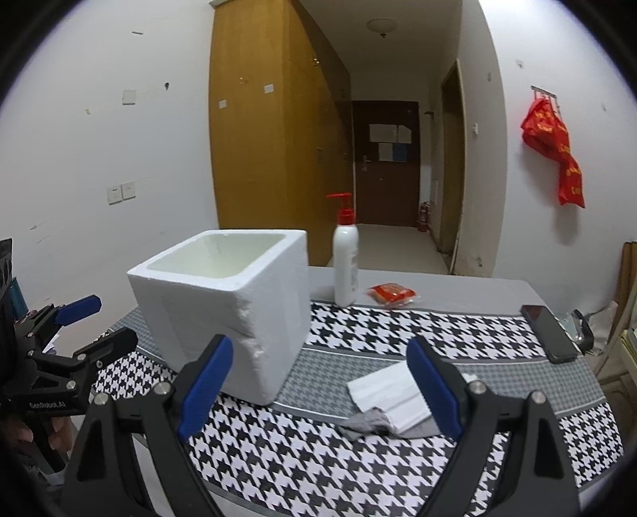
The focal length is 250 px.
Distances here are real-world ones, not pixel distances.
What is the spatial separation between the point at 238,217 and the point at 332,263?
3.896 feet

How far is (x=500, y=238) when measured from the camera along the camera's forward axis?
3.510ft

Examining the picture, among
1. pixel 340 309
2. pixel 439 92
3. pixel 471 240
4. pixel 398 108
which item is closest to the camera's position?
pixel 340 309

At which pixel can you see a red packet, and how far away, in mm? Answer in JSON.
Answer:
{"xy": [392, 295], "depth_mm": 428}

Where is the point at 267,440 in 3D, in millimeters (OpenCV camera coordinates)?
(-55, 180, 208)

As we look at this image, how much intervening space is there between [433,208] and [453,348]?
322.5cm

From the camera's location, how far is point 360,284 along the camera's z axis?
51.8 centimetres

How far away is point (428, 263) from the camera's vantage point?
2419 mm

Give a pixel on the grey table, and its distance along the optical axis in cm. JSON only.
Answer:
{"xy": [457, 290], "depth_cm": 46.5}

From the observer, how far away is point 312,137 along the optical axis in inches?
68.98

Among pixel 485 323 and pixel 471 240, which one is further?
pixel 471 240

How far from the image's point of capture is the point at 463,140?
6.113 ft

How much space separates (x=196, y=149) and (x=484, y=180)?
1.911 m

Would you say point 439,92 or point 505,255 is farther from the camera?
point 439,92

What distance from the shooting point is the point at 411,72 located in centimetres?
262.7

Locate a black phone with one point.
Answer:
(549, 333)

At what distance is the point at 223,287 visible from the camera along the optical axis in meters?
0.188

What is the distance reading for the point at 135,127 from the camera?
83.9 cm

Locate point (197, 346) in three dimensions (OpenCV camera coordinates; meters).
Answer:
(-0.131, 0.082, 0.231)

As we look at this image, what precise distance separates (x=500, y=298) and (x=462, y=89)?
6.393 feet
